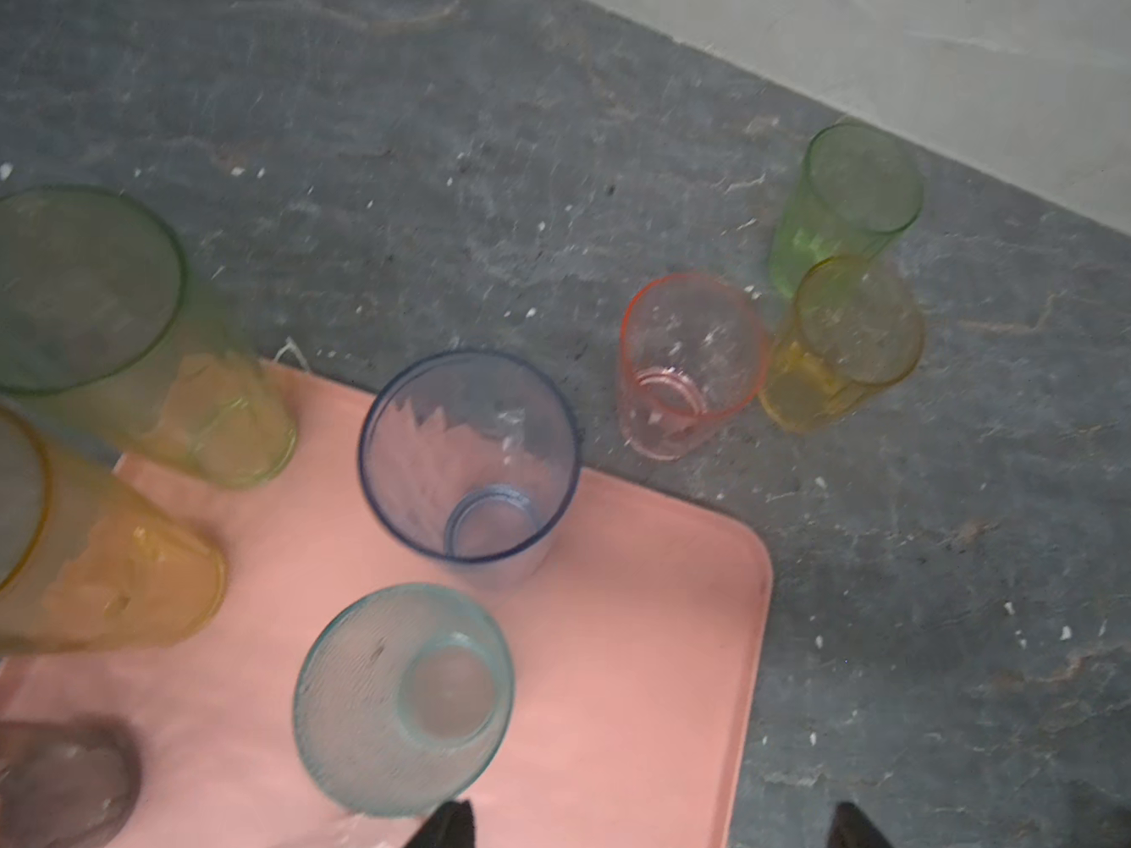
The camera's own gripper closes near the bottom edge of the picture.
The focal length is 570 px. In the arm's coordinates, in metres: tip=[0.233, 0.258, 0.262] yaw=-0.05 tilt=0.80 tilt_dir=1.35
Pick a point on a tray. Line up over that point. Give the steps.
Tray: at (620, 663)
Going straight down, the gripper lands at: (567, 735)
Offset right in the image ≈ 0.030 m
Offset up in the image ≈ 0.039 m
Image right, in the arm's axes = (cos(yaw), sin(yaw)) = (cos(-0.05), sin(-0.05)) = (0.999, -0.050)
Image up, in the arm's axes = (-sin(yaw), cos(yaw)) = (0.050, 0.999)
Move = offset right × image right + offset up × image up = 0.030 × (0.999, -0.050) + 0.039 × (0.050, 0.999) = (0.032, 0.037) m
Goal = tip + move = (0.233, 0.258) + (0.032, 0.037) = (0.265, 0.295) m
Distance to move = √(0.032² + 0.037²) = 0.049 m
Already lined up (within 0.02 m)? 0.049 ≥ 0.02, so no
